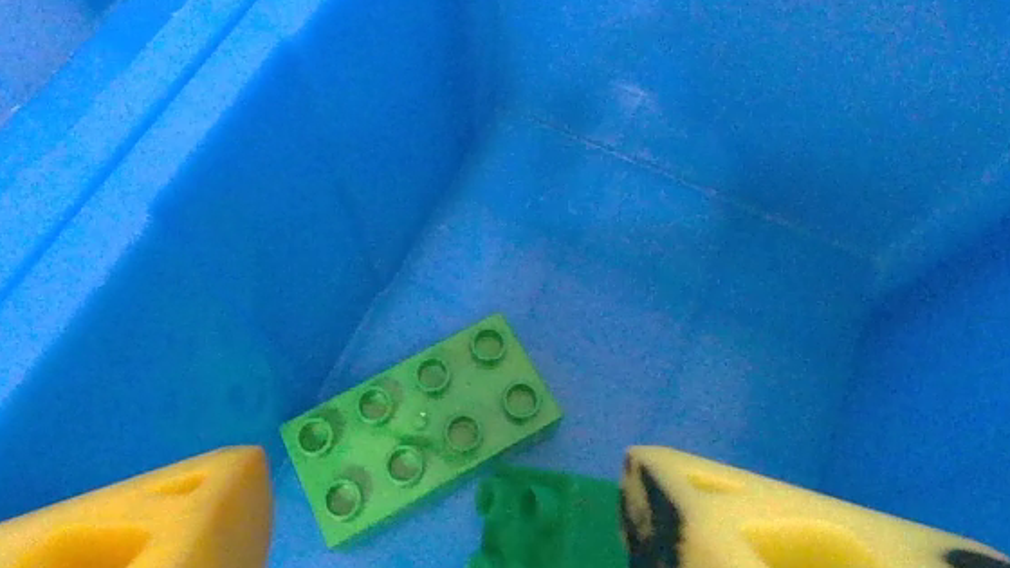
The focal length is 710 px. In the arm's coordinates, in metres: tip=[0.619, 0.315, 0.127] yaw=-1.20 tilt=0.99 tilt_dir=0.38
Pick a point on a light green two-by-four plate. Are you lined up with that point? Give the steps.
Light green two-by-four plate: pixel (421, 426)
Where the gripper would land, going straight down: (455, 555)
Error right in the image ~ -0.007 m
Error up in the image ~ 0.027 m
Image right, in the arm's axes = (cos(yaw), sin(yaw)) = (cos(-1.20), sin(-1.20)) = (0.362, -0.932)
Image up, in the arm's axes = (-sin(yaw), cos(yaw)) = (0.932, 0.362)
Move = error right * image right + error up * image up = -0.007 * (0.362, -0.932) + 0.027 * (0.932, 0.362) = (0.023, 0.016) m
New position = tip + move = (0.619, 0.315) + (0.023, 0.016) = (0.642, 0.331) m
Length of the move = sqrt(0.023**2 + 0.016**2) = 0.028 m
Lined up (within 0.02 m)? 0.028 >= 0.02, so no
